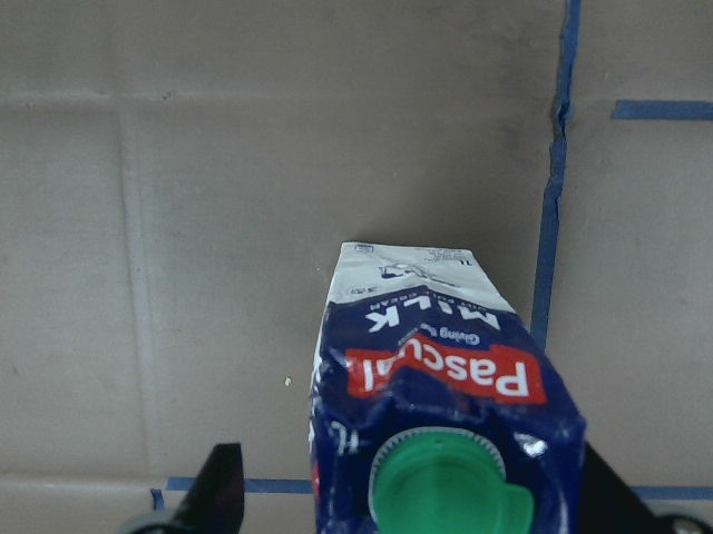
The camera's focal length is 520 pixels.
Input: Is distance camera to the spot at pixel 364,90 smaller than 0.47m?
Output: Yes
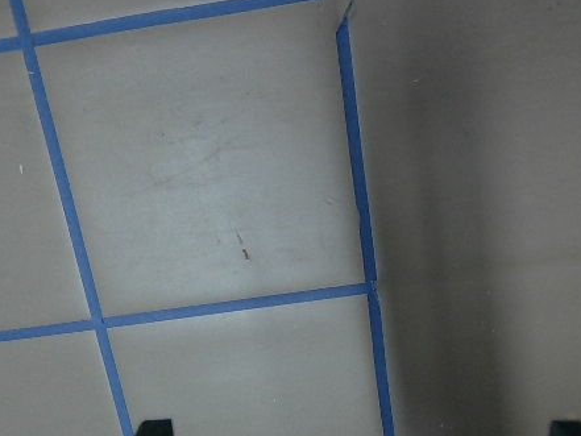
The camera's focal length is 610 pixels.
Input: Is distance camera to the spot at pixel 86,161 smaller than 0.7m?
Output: Yes
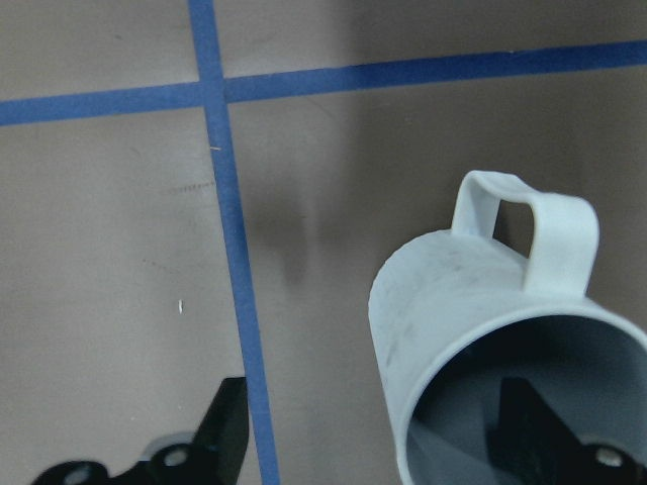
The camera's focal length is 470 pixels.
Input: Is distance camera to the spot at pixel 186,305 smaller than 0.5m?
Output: Yes
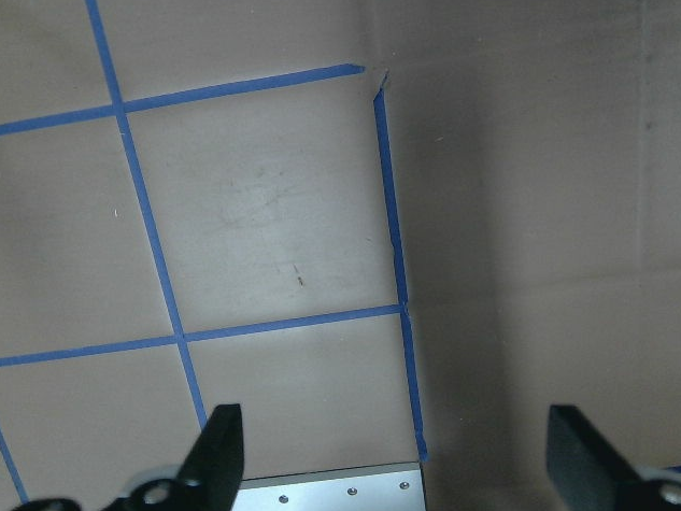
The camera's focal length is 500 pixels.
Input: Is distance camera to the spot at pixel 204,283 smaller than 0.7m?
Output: Yes
